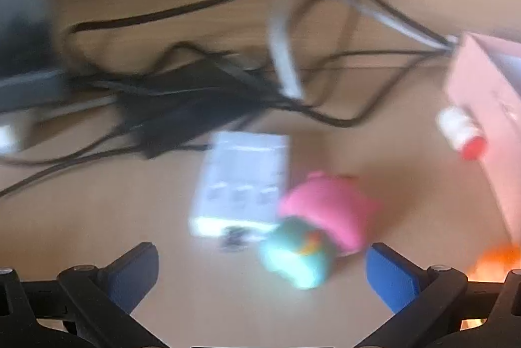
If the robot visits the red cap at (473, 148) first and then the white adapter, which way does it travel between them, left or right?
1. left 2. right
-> 1
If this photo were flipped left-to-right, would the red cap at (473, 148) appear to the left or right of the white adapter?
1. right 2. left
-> 2
